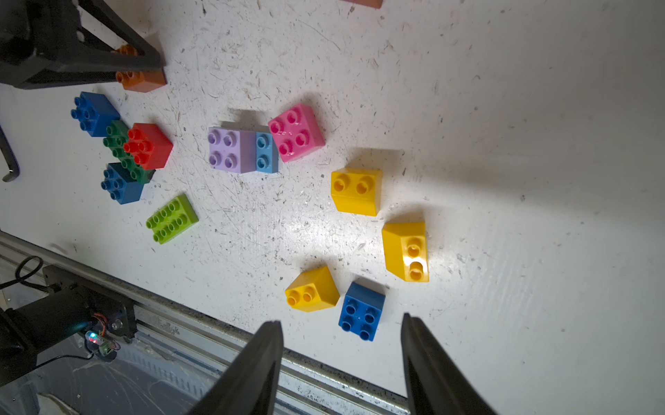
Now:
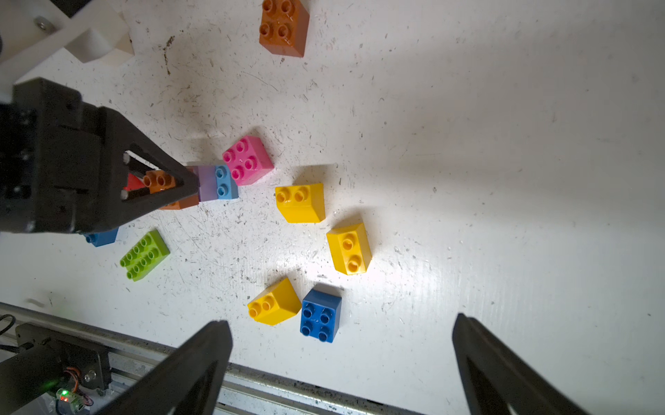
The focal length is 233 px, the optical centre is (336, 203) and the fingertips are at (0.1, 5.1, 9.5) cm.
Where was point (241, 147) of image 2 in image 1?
[293, 118]
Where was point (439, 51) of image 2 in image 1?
[570, 20]
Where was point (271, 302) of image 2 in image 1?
[312, 294]
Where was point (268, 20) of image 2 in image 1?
out of view
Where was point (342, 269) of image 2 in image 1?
[399, 273]
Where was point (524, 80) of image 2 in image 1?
out of view
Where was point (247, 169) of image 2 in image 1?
[297, 145]
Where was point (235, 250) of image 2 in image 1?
[270, 229]
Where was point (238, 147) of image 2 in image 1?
[289, 117]
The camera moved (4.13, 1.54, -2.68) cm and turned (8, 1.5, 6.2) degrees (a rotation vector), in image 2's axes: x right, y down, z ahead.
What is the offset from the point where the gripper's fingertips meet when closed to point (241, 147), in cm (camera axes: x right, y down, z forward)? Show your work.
Same point in image 1: (293, 118)
Lens distortion: small
Without the rotation = (293, 118) rotated by (-8, -1.5, -6.2) degrees = (281, 158)
Parallax in x = 281 - 241 = 40 px
Pixels from centre = 281 - 336 = -55 px
Depth = (focal length * move right - pixels from centre * move ahead) / parallax = (233 * 4.13 - (-55) * (-2.68)) / 40 = (962.29 - 147.4) / 40 = 814.89 / 40 = 20.4 cm
Right of the camera ~ -8.3 cm
Down from the camera ~ -4.5 cm
From the fingertips = (right, down, depth) - fingertips = (-8.3, -4.5, 20.4) - (0.1, 5.1, 9.5) = (-8.4, -9.6, 10.9) cm
Is that point where the fingertips would close? no
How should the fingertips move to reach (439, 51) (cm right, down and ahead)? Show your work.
Same point in image 1: (570, 20)
Lens distortion: small
Without the rotation = (570, 20) rotated by (-8, -1.5, -6.2) degrees = (520, 51)
Parallax in x = 520 - 439 = 81 px
Pixels from centre = 520 - 336 = 184 px
Depth = (focal length * move right - pixels from centre * move ahead) / parallax = (233 * 4.13 - 184 * (-2.68)) / 81 = (962.29 - (-493.12)) / 81 = 1455.41 / 81 = 18.0 cm
Right of the camera ~ 7.9 cm
Down from the camera ~ -10.9 cm
From the fingertips = (right, down, depth) - fingertips = (7.9, -10.9, 18.0) - (0.1, 5.1, 9.5) = (7.8, -16.0, 8.5) cm
Is that point where the fingertips would close? no
